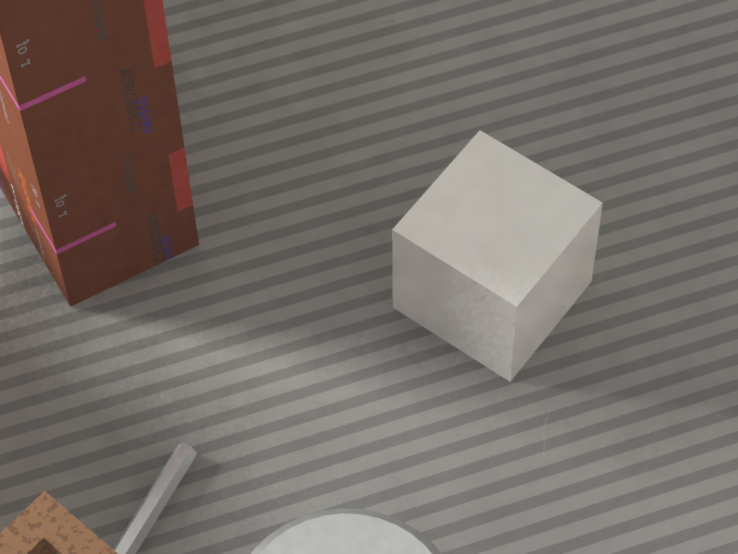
Prompt: What depth does the camera see the block at [494, 254] at? No need to be exact.
Response: around 814 mm

Prompt: Would you say the point at [452, 243] sits under 330 mm away from the camera?
Response: no

Prompt: How far is the point at [511, 235] from the block at [494, 254]? No need to be exact.
Response: around 11 mm

Prompt: I wonder if the point at [113, 41] is further away from the camera than the point at [440, 157].
Response: no

Prompt: how far apart the point at [63, 62] and the point at [444, 82]
No need to be exact.
Response: around 228 mm

Prompt: The point at [511, 235] is how far from the camera? No need to be exact.
Response: around 818 mm

Prompt: what depth is the point at [680, 550] at
No need to be exact.
Response: around 812 mm

